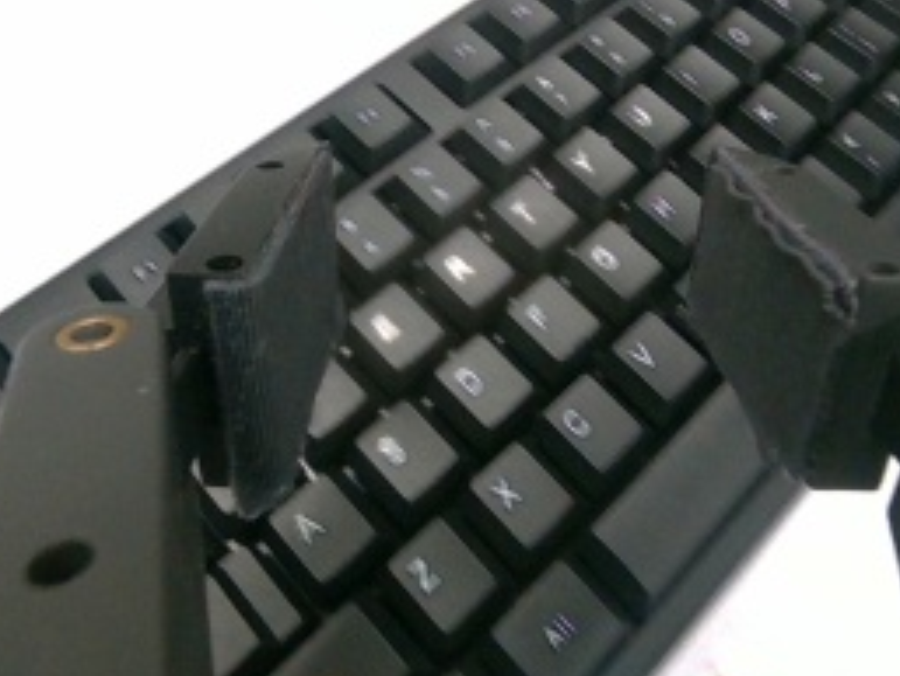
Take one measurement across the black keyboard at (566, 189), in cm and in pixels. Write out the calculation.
Physical size ≈ 13.0 cm
Opposite edges: (452, 16), (779, 510)
Apparent size = √((779 − 452)² + (510 − 16)²) = 592 px
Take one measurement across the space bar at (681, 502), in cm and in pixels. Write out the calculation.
Physical size ≈ 1.5 cm
Opposite edges: (646, 471), (714, 532)
Apparent size = √((714 − 646)² + (532 − 471)²) = 91 px
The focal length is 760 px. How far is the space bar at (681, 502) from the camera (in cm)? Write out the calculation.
Distance = focal length × physical size ÷ apparent size = 760 × 1.5 ÷ 91 = 12.5 cm
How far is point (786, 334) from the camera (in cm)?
8.8
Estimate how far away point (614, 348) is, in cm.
14.6
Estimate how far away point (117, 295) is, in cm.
14.8
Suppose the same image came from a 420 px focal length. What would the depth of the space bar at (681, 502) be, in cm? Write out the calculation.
Distance = focal length × physical size ÷ apparent size = 420 × 1.5 ÷ 91 = 6.9 cm
